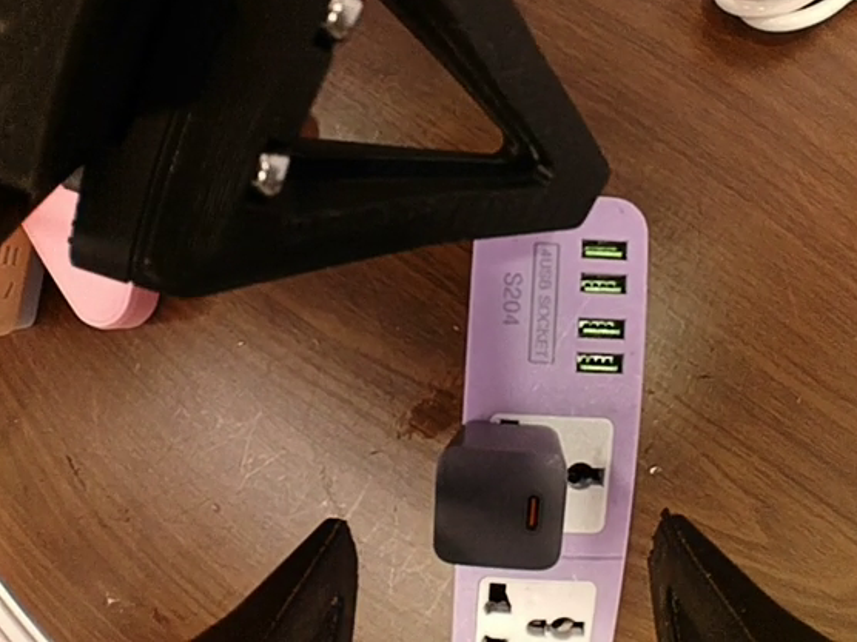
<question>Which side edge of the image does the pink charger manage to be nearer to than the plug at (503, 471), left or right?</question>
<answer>left</answer>
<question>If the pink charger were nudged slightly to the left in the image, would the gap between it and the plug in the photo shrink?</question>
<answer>no</answer>
